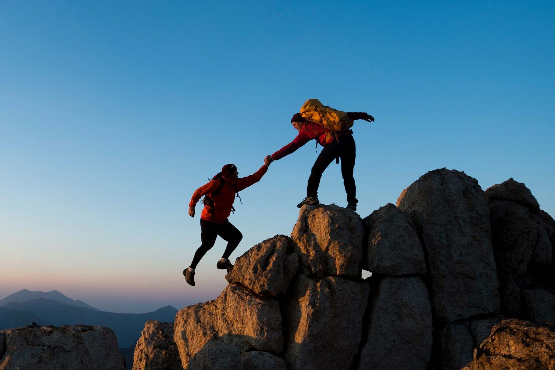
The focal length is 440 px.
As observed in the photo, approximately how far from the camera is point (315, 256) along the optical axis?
13.7 meters

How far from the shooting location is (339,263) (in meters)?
13.3

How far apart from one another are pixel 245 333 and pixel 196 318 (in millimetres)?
2533

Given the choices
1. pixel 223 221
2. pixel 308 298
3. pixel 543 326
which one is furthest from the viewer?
pixel 223 221

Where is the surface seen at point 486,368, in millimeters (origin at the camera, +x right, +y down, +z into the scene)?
(3766, 3315, 7929)

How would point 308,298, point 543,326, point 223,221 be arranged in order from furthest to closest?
point 223,221
point 308,298
point 543,326

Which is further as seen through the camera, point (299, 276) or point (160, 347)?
point (160, 347)

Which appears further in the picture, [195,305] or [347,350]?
[195,305]

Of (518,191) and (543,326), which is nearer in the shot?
(543,326)

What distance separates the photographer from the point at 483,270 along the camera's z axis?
1418 cm

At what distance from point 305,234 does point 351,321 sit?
301cm

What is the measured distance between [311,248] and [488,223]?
6.22 metres

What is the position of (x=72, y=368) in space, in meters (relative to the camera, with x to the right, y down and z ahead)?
(-5.41, 4.84, 11.55)

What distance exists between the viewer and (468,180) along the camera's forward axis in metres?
15.4

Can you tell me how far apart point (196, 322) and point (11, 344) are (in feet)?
18.4

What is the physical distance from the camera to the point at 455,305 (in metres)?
13.8

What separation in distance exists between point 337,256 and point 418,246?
277cm

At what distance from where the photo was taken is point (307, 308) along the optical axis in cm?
1278

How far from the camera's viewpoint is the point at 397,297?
13.4 meters

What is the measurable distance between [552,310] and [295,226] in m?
9.10

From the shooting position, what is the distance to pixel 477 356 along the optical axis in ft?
27.0

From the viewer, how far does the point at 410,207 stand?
1559 centimetres

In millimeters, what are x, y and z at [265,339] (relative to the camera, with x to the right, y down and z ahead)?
(-360, 4608, 13131)
